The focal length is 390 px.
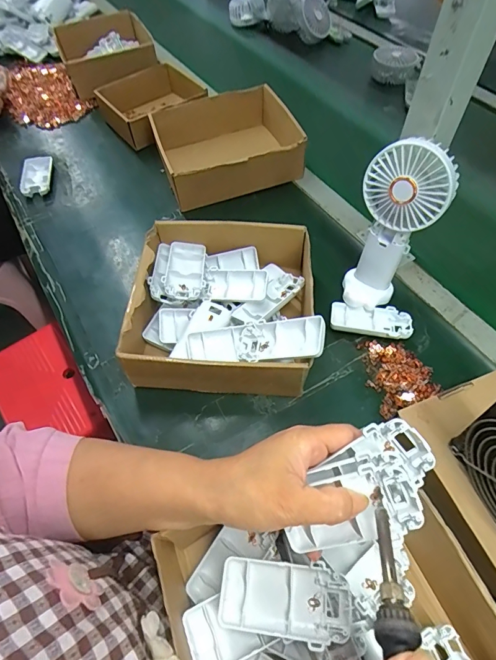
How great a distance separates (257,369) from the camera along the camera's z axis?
0.388 m

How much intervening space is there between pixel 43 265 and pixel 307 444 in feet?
1.569

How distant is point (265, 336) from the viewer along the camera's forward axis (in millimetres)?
429

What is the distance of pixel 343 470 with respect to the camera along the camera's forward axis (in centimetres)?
27.5

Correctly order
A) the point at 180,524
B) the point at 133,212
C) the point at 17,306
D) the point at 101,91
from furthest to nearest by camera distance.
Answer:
the point at 17,306
the point at 101,91
the point at 133,212
the point at 180,524

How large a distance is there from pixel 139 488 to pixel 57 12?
111.6cm

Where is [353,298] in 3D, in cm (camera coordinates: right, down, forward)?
(13.2, -4.0, 49.2)

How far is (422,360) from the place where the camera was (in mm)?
460

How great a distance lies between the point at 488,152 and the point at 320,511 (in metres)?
0.694

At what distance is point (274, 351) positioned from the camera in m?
0.403

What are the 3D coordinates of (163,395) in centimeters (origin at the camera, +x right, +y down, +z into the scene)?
(-9.7, 7.5, 44.9)

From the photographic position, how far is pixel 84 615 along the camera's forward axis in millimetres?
234

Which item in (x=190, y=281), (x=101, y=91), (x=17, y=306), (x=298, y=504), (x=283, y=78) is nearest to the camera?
(x=298, y=504)

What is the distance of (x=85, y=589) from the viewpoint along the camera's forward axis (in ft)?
0.789

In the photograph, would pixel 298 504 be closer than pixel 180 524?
Yes

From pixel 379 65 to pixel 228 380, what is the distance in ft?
2.453

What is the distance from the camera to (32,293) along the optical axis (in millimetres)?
1020

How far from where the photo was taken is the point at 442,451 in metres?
0.350

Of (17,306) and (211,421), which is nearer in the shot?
(211,421)

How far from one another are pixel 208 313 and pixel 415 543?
308 millimetres

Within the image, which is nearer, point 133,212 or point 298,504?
point 298,504

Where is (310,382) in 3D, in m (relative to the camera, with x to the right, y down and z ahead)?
(0.072, 0.060, 0.452)

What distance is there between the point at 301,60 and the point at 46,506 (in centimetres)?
98.9
